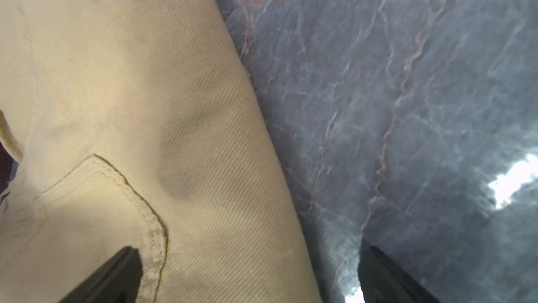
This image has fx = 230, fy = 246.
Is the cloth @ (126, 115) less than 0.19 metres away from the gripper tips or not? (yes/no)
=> yes
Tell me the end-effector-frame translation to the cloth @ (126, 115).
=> 0.065 metres left, 0.042 metres up, 0.047 metres forward
